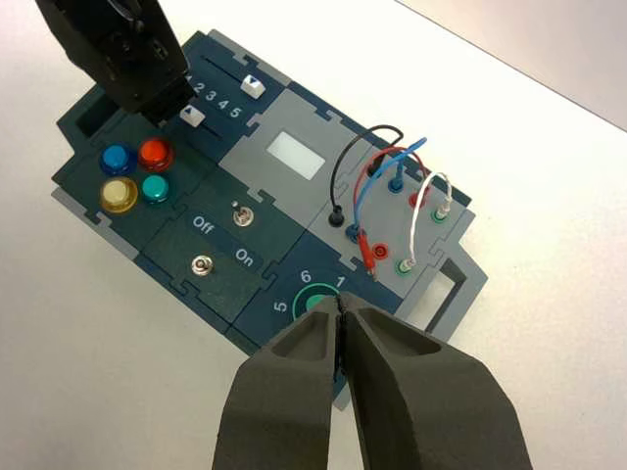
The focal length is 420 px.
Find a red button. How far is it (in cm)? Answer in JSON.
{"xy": [157, 151], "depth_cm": 36.0}
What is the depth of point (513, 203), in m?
0.450
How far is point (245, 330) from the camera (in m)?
0.330
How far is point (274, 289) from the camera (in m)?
0.338
